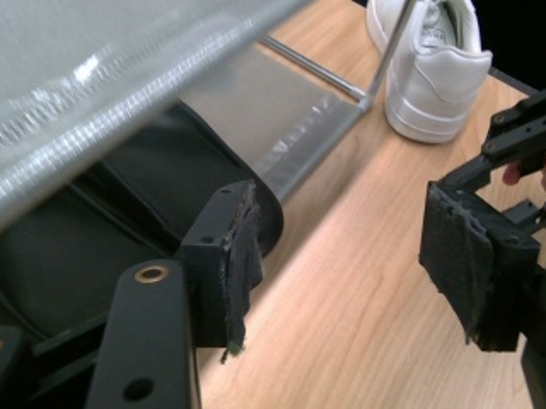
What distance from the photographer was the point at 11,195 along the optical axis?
10.2cm

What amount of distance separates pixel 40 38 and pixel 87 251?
0.162m

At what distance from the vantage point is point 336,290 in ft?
0.975

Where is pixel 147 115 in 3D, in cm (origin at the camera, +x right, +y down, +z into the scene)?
(-4.0, -2.9, 12.1)

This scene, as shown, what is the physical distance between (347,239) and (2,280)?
0.248 meters

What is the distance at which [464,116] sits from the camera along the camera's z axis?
357 mm

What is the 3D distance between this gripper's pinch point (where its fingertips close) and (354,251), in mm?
214

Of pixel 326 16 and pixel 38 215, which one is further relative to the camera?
pixel 326 16

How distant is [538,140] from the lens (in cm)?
20.5

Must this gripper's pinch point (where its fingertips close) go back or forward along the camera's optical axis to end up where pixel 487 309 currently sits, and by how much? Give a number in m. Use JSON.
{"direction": "back", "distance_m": 0.039}

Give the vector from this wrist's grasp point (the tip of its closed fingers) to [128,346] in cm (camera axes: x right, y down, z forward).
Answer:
(-4.1, 1.4, -5.6)

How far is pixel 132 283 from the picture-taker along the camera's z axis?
0.229 feet

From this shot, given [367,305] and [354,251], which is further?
[354,251]

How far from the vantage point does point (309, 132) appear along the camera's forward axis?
14.78 inches

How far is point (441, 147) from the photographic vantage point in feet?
1.273

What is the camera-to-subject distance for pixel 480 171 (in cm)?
21.4

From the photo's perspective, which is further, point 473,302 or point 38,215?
point 38,215

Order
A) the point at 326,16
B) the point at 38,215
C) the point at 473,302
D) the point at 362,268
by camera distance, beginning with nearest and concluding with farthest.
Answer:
the point at 473,302, the point at 38,215, the point at 362,268, the point at 326,16

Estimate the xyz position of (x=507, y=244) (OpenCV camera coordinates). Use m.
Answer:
(0.045, 0.008, 0.068)

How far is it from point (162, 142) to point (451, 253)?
274mm

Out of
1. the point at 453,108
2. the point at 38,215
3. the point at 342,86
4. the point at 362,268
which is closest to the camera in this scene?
the point at 38,215

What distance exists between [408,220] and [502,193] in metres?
0.115

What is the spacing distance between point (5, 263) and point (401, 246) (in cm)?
29.6

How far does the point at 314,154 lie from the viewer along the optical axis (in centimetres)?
36.1

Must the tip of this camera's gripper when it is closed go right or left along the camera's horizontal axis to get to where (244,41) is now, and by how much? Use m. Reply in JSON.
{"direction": "left", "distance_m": 0.030}

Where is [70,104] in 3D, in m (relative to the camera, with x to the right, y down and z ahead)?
(-0.062, -0.031, 0.118)

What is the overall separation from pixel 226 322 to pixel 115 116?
0.074 metres
